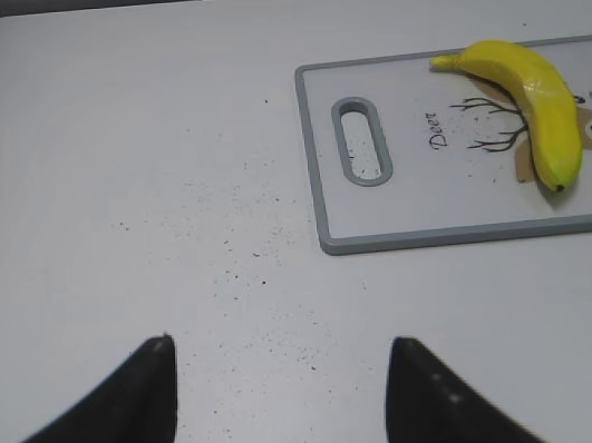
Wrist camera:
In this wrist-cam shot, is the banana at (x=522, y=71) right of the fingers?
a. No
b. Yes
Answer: b
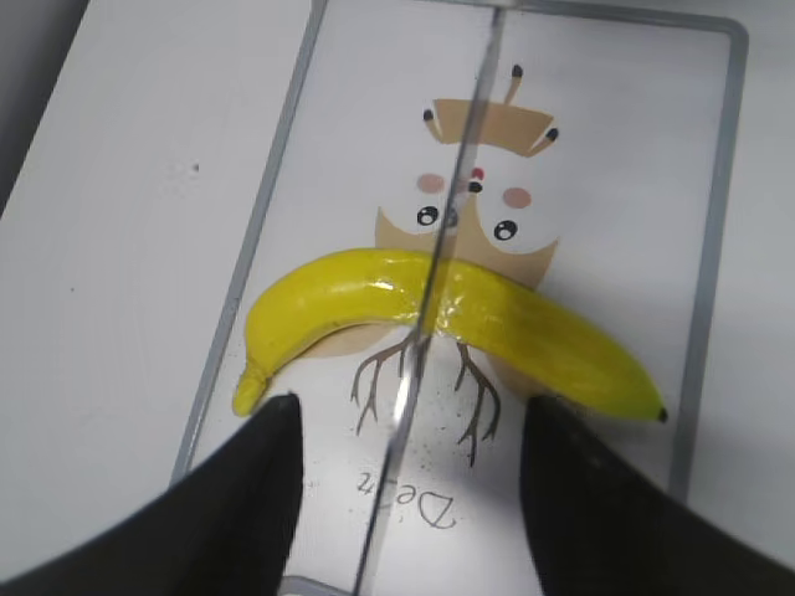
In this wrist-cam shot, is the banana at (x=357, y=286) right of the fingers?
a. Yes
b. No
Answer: b
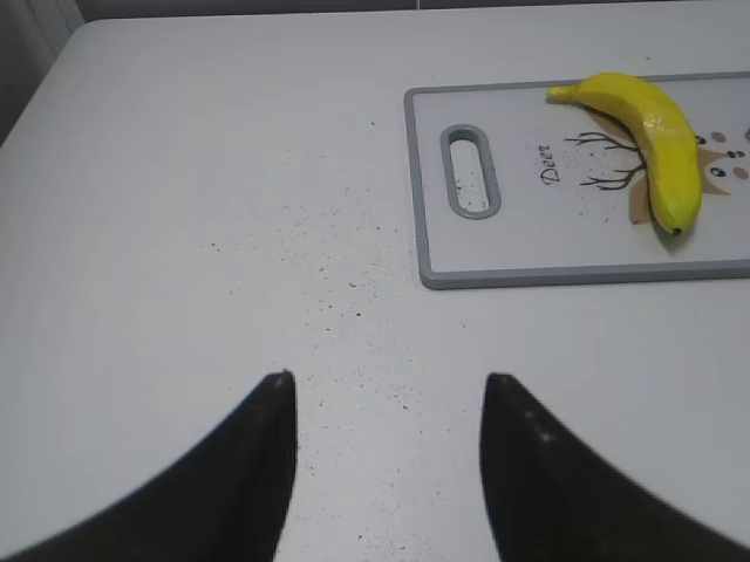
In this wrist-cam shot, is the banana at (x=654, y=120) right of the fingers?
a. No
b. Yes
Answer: b
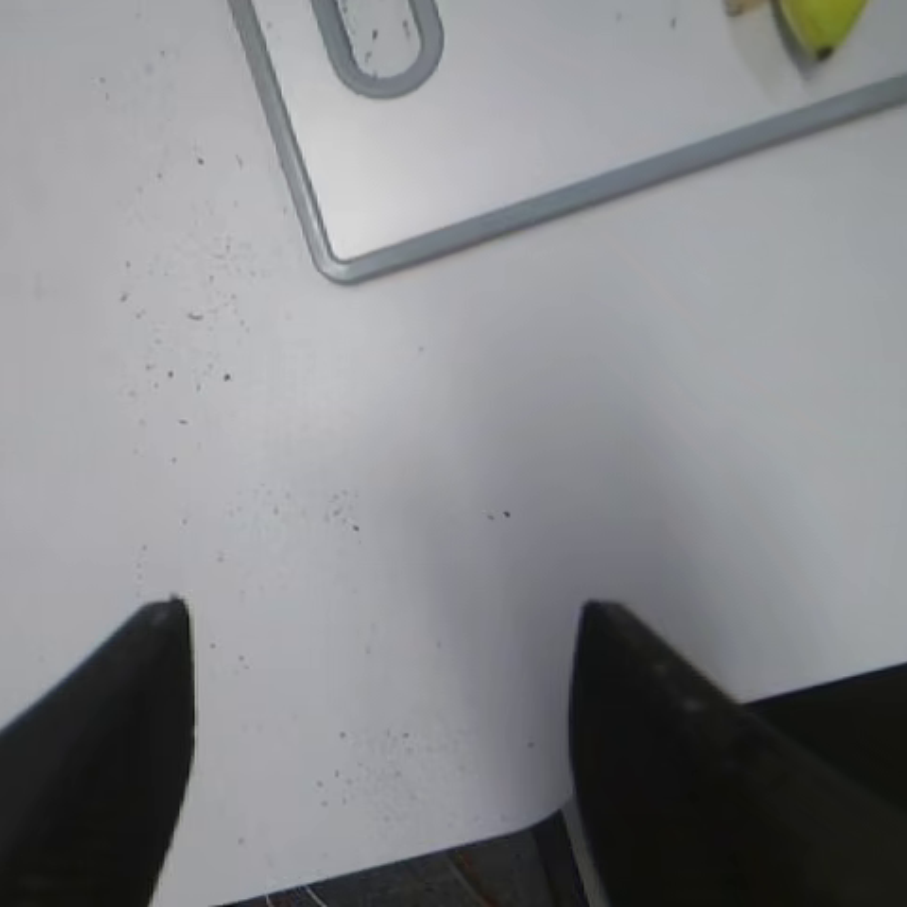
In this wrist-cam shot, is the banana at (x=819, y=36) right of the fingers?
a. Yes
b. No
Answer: a
